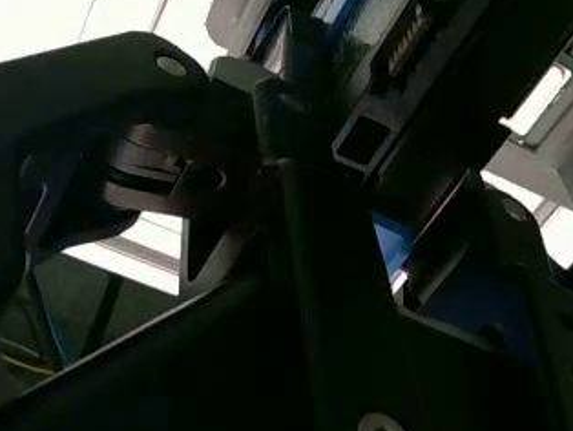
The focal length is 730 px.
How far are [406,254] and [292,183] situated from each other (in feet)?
0.11

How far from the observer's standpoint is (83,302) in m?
1.48

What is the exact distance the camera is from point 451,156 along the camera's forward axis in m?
0.11

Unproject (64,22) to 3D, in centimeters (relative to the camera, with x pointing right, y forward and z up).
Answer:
(-8.4, 27.0, 7.3)

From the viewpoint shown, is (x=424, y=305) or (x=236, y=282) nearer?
(x=236, y=282)

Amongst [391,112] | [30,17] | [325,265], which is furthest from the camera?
[30,17]

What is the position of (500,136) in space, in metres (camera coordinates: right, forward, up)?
(0.031, 0.104, 0.012)

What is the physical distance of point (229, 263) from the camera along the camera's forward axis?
100 millimetres

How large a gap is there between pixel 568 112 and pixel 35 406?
0.24m

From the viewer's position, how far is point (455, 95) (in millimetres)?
100

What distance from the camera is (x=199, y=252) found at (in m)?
0.11

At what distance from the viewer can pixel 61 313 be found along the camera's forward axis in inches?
58.61

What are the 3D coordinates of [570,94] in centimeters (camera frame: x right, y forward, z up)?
(10.2, 25.5, 4.4)

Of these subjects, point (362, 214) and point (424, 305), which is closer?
point (362, 214)

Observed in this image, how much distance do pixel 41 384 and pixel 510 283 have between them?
0.06 meters

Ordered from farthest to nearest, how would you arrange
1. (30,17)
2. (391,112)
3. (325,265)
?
(30,17) → (391,112) → (325,265)

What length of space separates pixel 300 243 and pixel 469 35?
1.46 inches

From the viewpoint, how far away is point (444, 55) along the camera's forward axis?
0.10 metres

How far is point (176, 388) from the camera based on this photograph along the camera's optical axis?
0.07m

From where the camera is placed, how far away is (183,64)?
0.11 metres

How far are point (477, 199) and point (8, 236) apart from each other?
3.08 inches

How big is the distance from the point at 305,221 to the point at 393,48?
0.111 ft

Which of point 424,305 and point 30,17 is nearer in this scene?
point 424,305
